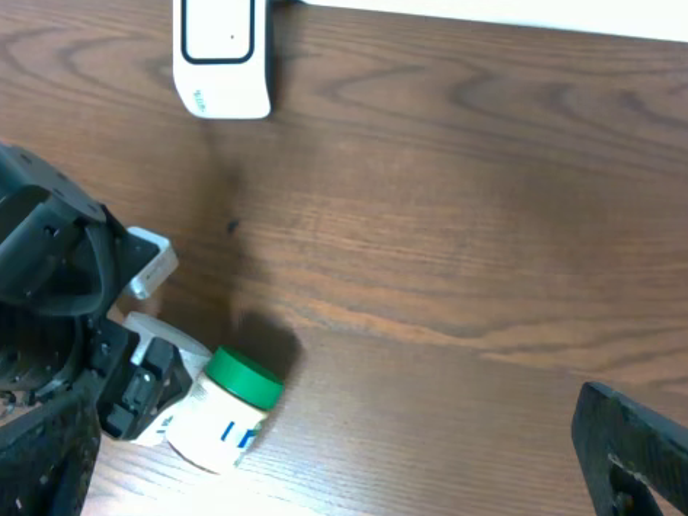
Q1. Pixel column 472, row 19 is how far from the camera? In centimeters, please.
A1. 50.7 centimetres

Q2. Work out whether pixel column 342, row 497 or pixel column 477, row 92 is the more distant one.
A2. pixel column 477, row 92

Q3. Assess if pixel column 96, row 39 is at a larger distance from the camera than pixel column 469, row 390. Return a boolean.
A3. true

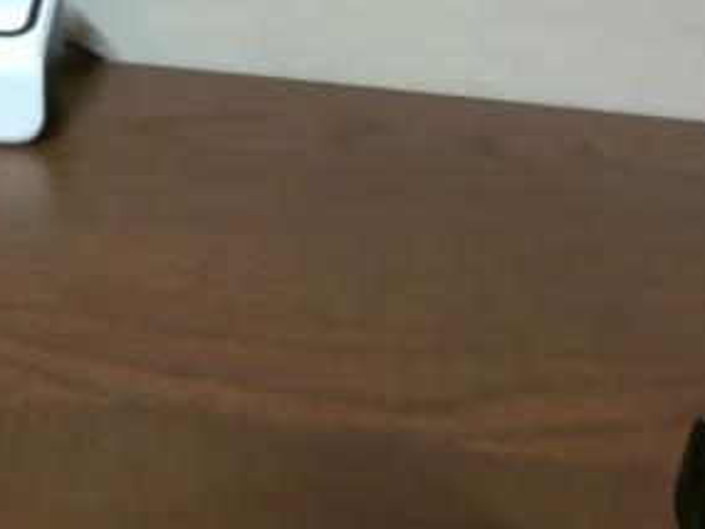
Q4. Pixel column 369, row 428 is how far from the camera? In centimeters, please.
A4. 33.0 centimetres

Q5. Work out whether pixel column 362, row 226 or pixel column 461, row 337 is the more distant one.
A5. pixel column 362, row 226

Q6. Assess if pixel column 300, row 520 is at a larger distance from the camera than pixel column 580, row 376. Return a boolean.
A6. false

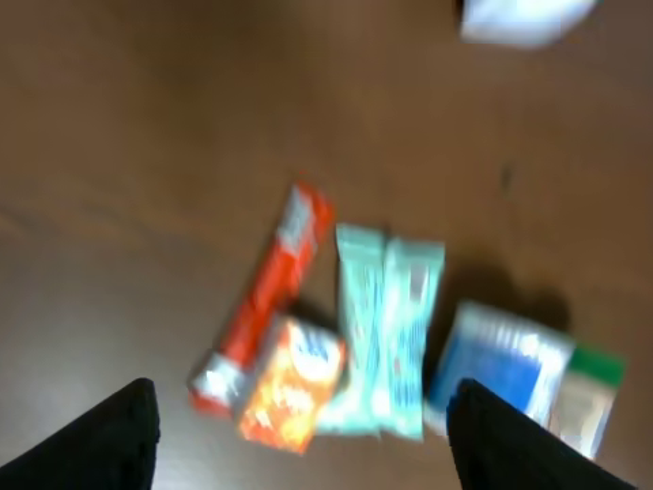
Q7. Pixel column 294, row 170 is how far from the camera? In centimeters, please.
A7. 30.1 centimetres

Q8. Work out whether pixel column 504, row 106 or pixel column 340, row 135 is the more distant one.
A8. pixel column 504, row 106

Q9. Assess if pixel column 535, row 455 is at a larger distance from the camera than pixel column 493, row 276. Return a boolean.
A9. false

